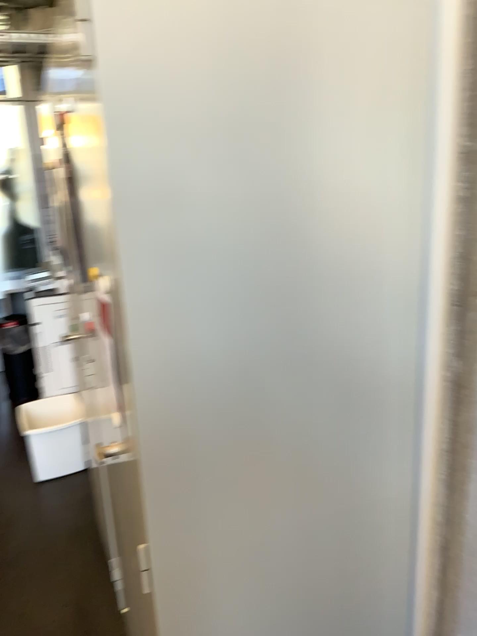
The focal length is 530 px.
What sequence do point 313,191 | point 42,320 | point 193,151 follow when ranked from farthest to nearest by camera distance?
point 42,320
point 313,191
point 193,151

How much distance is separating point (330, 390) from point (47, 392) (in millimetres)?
2672

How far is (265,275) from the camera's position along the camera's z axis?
78cm

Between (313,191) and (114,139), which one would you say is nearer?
(114,139)

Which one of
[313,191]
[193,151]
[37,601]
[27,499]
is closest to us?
[193,151]

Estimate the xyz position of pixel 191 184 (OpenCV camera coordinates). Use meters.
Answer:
(-0.06, -0.17, 0.72)

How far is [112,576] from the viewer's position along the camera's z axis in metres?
2.01

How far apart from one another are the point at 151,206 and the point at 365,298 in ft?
1.25

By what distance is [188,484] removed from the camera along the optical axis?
0.83 metres

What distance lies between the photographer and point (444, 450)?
90cm

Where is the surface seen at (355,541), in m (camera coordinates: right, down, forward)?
(0.22, 0.43, 0.98)

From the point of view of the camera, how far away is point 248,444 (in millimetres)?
843

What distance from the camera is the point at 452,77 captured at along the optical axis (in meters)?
0.75

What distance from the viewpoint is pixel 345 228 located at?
818 mm

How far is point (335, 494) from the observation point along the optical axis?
93 centimetres

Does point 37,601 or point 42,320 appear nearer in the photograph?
point 37,601

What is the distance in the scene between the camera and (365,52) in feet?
2.53

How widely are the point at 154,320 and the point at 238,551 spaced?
1.42 ft

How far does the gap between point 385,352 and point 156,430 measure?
1.34ft

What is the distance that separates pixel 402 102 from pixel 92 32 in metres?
0.46

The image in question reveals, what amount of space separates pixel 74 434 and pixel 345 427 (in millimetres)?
2315

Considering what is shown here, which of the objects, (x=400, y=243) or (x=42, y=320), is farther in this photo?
(x=42, y=320)

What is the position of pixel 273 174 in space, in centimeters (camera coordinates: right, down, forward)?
(5, -19, 75)
